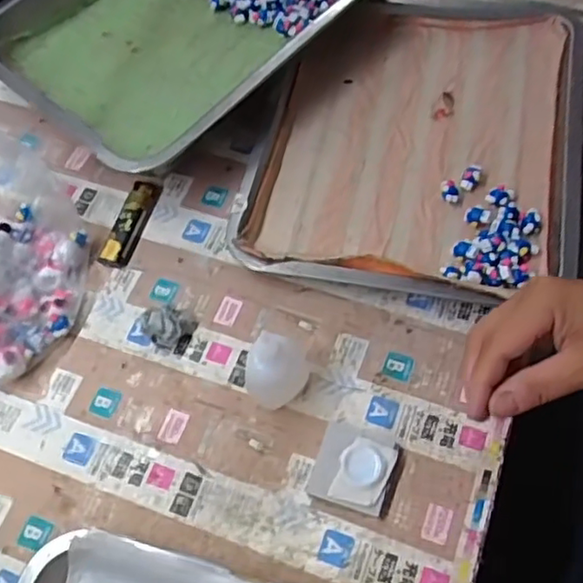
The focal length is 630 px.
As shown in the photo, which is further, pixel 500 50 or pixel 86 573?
pixel 500 50

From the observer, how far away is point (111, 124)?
553 mm

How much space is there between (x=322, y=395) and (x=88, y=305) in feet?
0.65

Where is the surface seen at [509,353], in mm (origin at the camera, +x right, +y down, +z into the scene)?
(123, 35, 355)

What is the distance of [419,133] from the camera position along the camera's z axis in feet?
1.77

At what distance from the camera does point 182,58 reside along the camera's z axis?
1.918 ft

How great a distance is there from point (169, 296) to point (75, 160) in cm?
16.9

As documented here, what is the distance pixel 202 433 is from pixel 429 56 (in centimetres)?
38.9

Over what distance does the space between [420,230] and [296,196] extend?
10.5cm

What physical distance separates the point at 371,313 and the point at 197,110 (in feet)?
0.81

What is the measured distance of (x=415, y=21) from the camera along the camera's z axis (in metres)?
0.57

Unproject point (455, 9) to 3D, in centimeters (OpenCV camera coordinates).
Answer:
(14.6, -25.0, 56.3)

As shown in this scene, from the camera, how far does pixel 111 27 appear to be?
604 mm

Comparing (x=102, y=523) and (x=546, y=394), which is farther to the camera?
(x=102, y=523)

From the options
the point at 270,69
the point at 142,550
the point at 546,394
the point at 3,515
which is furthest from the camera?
the point at 270,69

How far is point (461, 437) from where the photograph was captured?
42.2cm

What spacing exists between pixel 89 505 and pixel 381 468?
0.20 metres

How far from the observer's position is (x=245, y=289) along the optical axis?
49.4 cm

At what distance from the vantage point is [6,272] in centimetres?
48.3

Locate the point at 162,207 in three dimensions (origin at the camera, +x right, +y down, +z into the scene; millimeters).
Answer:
(-108, -71, 541)

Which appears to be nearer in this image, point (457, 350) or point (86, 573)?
point (86, 573)

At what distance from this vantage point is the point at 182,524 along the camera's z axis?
415 mm

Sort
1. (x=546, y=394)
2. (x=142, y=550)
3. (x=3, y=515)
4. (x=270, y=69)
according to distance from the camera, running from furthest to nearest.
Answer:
1. (x=270, y=69)
2. (x=3, y=515)
3. (x=142, y=550)
4. (x=546, y=394)
